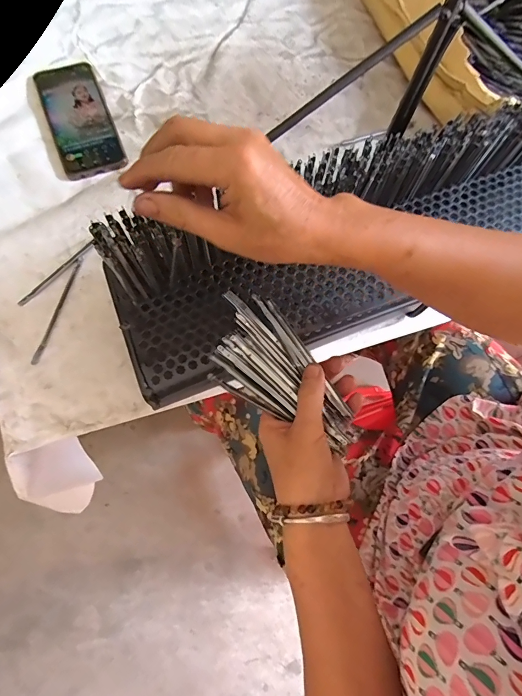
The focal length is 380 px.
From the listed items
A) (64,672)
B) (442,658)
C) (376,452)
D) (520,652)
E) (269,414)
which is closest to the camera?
(520,652)

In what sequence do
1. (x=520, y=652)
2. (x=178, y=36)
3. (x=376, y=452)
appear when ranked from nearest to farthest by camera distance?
(x=520, y=652), (x=376, y=452), (x=178, y=36)

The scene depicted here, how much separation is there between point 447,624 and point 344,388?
6.63 inches

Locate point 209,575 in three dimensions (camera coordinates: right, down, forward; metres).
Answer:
(-0.120, 0.530, 0.882)

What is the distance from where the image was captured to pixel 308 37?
563 mm

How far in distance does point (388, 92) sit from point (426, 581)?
1.968ft

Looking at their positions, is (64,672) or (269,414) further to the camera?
(64,672)

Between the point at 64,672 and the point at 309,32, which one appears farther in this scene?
the point at 64,672

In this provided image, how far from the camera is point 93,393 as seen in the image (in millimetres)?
395

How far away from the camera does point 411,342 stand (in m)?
0.52

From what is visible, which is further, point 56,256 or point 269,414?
point 56,256

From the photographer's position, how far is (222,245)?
0.804 ft

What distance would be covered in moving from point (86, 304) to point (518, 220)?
18.83 inches

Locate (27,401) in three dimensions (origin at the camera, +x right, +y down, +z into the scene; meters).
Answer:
(-0.239, 0.055, 0.387)

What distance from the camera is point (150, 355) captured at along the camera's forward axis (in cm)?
33.6

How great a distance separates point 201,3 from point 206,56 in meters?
0.12

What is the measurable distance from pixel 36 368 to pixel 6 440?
76mm

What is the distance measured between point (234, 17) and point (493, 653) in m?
0.77

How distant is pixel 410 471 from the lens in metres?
0.43

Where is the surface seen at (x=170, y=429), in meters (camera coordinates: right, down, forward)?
(-0.229, 0.204, 0.952)

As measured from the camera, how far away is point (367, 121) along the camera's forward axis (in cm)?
52.6

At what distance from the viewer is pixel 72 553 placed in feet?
2.87

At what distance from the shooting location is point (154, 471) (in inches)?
37.03
